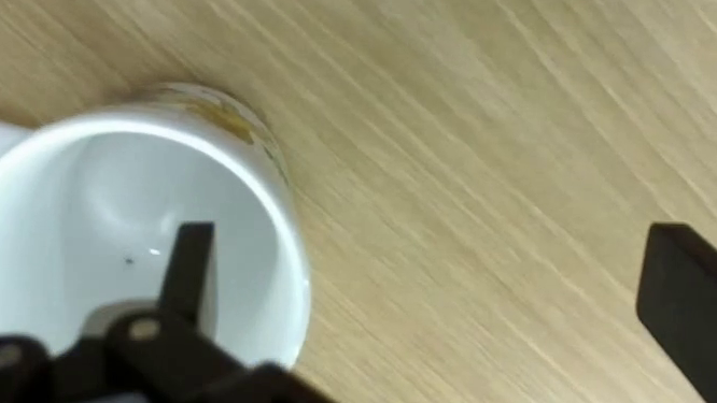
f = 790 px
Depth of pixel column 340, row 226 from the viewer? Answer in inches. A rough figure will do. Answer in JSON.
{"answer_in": 12}
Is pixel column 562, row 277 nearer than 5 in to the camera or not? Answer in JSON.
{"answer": false}
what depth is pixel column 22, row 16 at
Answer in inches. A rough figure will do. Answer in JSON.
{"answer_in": 10}
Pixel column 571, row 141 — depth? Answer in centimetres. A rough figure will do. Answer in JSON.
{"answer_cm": 29}
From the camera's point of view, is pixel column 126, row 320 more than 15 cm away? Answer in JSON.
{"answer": false}
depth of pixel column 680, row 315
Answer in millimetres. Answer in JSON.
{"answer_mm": 151}
